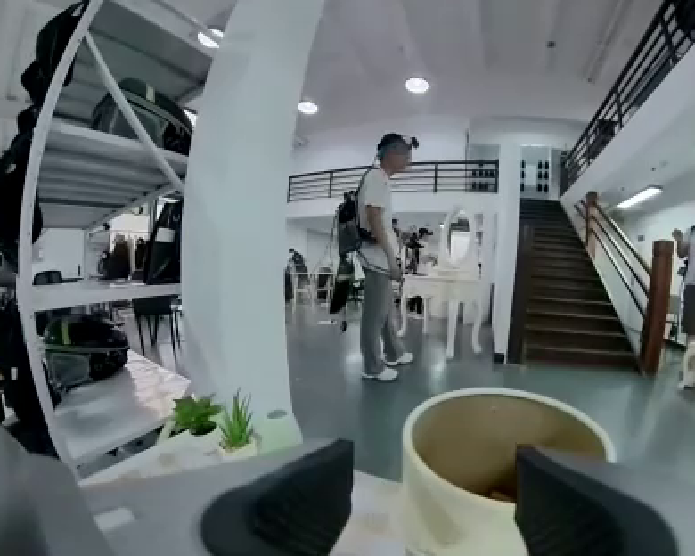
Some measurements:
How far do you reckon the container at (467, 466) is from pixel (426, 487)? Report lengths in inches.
My estimate is 6.5 inches.
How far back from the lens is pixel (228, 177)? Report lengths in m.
Close to 0.735 metres.
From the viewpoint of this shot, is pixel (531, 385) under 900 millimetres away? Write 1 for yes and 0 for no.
0
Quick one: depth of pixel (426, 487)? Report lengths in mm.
I'd estimate 136 millimetres.
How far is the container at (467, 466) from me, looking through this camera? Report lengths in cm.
Looks like 24.6 centimetres.
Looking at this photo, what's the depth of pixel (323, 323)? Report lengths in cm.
The camera is 391.5 centimetres from pixel (323, 323).
